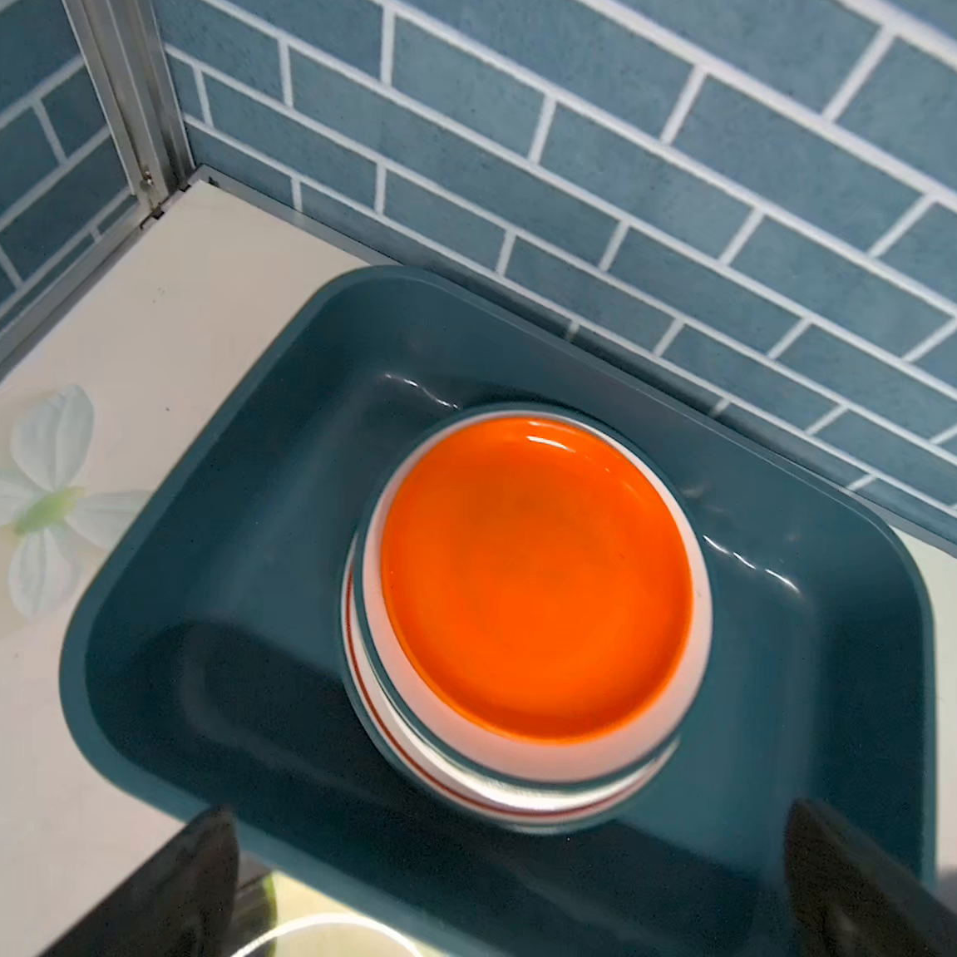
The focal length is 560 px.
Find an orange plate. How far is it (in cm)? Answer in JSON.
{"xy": [532, 550], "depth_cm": 26.9}
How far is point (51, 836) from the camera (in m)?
0.230
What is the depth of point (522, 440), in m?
0.291
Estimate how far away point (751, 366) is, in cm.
38.1
